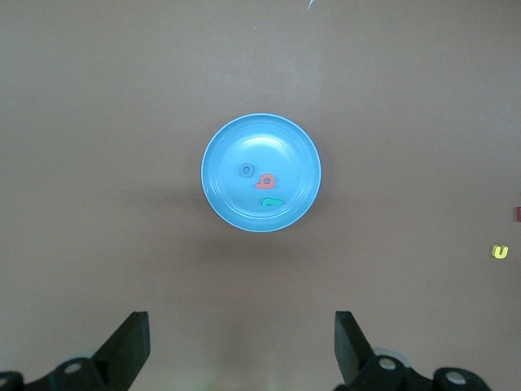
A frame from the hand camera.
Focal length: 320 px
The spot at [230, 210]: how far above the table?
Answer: 15 millimetres.
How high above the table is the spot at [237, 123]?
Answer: 17 millimetres.
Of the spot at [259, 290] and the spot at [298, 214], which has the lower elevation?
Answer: The spot at [259, 290].
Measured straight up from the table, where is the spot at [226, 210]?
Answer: 18 millimetres.
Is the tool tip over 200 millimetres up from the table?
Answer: Yes.
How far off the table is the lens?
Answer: 541 millimetres.
